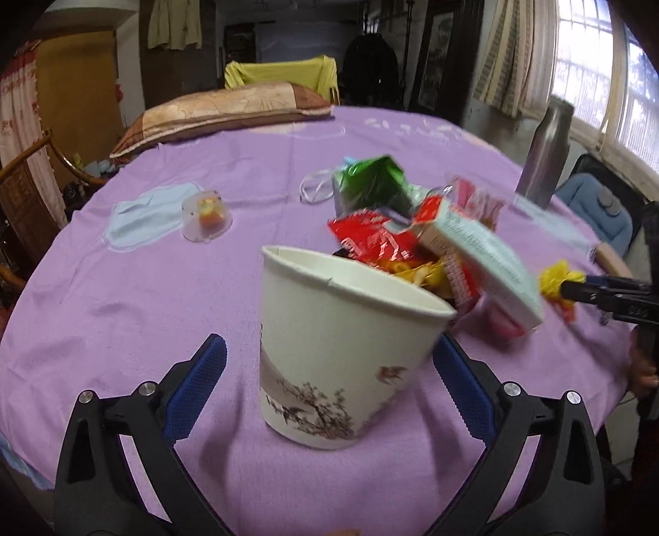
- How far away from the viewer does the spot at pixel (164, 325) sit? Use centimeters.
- 15.4 cm
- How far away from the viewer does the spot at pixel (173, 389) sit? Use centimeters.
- 6.4 cm
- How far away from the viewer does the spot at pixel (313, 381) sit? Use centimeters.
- 8.3 cm
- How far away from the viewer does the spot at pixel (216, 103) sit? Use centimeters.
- 49.1 cm
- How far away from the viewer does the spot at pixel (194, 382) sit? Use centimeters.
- 7.5 cm
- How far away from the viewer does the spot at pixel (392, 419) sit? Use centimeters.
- 12.0 cm
